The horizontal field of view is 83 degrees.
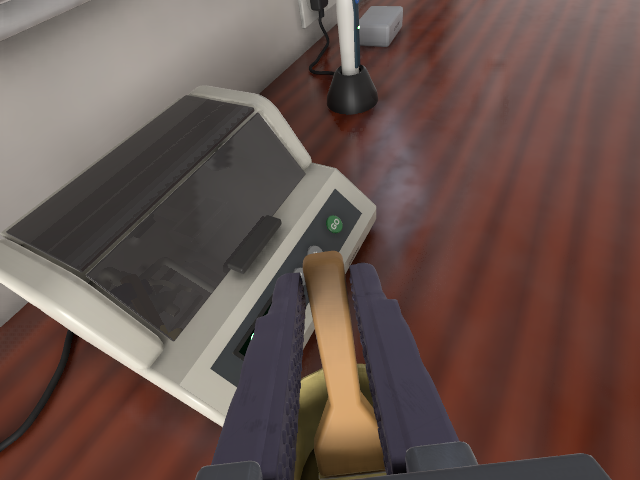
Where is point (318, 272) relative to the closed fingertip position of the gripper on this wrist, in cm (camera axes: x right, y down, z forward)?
(-0.4, -0.7, -1.5)

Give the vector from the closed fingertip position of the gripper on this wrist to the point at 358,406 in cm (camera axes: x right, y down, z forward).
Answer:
(1.6, 6.2, 1.2)

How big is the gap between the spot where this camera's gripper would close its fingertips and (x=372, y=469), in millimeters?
110

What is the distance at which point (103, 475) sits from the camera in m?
0.276

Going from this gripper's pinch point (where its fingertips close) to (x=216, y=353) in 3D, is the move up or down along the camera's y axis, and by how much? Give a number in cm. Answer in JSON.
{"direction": "down", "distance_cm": 6.1}

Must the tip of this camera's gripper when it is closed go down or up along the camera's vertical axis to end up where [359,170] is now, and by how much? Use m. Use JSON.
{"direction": "up", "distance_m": 0.112}

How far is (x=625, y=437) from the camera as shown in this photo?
0.251 meters

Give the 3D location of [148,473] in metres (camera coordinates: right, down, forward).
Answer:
(-0.131, 0.178, 0.273)

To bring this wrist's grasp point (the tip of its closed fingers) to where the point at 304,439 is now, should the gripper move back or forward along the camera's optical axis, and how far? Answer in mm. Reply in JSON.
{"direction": "forward", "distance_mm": 76}

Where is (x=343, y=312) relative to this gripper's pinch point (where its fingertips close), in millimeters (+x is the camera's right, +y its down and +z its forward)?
(7, 11, -8)

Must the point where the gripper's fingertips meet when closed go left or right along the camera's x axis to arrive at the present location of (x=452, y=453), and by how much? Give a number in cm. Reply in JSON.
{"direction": "right", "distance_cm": 2.1}

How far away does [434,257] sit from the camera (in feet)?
1.205

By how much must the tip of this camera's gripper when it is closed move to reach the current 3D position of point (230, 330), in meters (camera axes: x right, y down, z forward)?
(-0.071, 0.047, 0.102)

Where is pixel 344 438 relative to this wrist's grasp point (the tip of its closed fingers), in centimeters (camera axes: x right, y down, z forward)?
(0.9, 8.2, 1.9)

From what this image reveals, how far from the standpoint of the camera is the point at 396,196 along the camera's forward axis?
0.430 metres

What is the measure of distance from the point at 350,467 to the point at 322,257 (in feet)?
0.405

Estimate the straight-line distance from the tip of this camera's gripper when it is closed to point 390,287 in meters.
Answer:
0.197

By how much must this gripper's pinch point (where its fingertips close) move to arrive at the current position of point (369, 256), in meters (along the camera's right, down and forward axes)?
(0.049, -0.003, 0.211)
